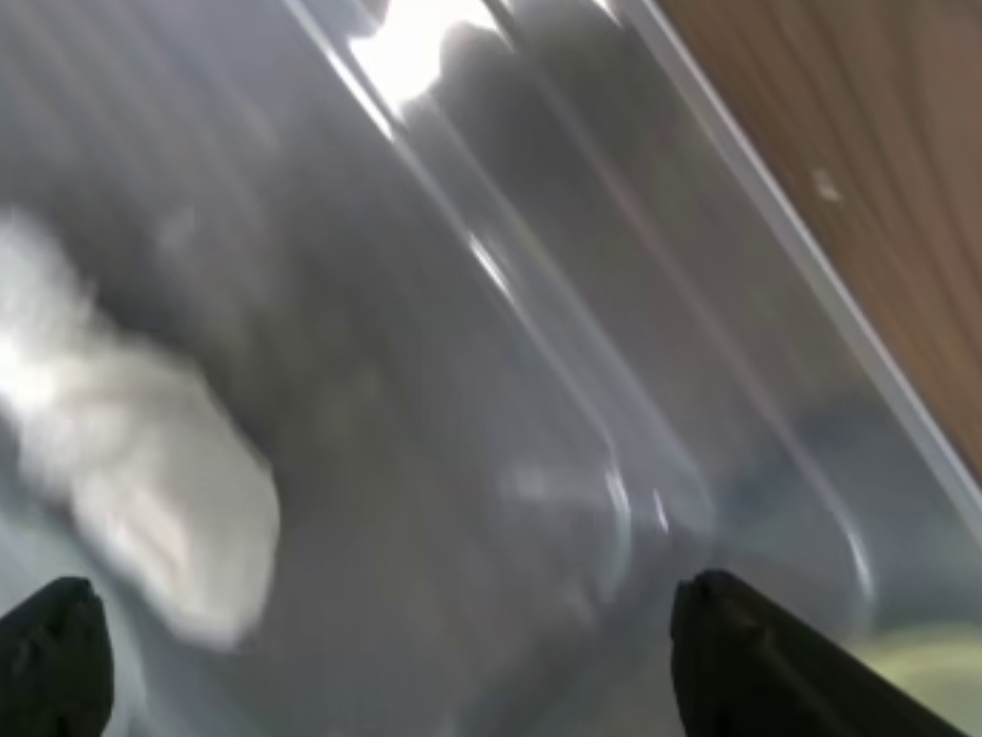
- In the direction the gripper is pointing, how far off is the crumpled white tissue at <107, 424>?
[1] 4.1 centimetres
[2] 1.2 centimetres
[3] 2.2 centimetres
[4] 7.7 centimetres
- [4] 7.7 centimetres
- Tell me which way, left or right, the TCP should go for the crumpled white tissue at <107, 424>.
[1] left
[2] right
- [1] left
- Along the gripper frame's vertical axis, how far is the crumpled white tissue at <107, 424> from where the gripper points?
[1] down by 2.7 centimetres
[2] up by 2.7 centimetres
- [1] down by 2.7 centimetres
